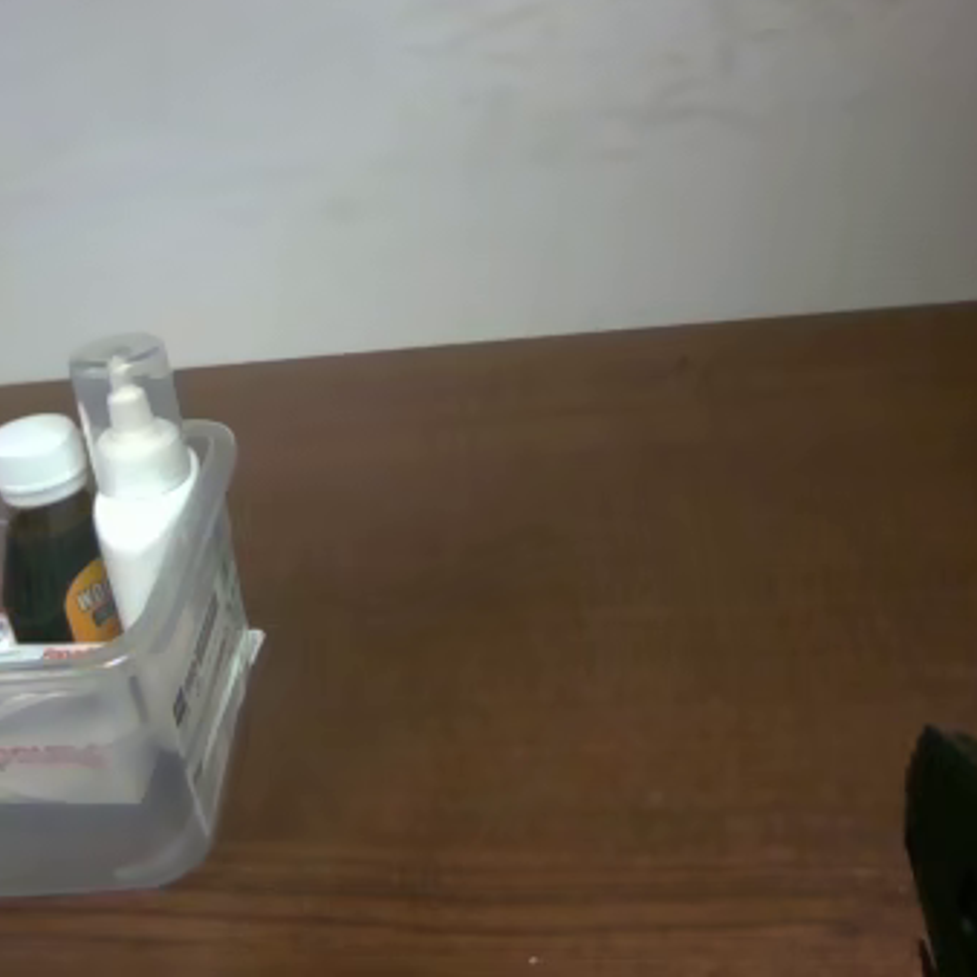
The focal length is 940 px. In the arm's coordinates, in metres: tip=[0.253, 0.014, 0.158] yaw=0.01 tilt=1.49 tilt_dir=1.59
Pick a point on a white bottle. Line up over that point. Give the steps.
White bottle: pixel (143, 455)
Where the gripper would land: below the picture
Error right in the picture ≈ -0.085 m
Error up in the picture ≈ 0.195 m
Picture right, in the arm's axes = (cos(yaw), sin(yaw)) = (cos(0.01), sin(0.01)) = (1.000, 0.010)
Picture up, in the arm's axes = (-sin(yaw), cos(yaw)) = (-0.010, 1.000)
Move = error right · picture right + error up · picture up = -0.085 · (1.000, 0.010) + 0.195 · (-0.010, 1.000) = (-0.087, 0.194) m
New position = tip + move = (0.253, 0.014) + (-0.087, 0.194) = (0.166, 0.208) m
Length of the move = √((-0.087)² + 0.194²) = 0.213 m
Lined up before moving (within 0.02 m)? 0.213 ≥ 0.02, so no
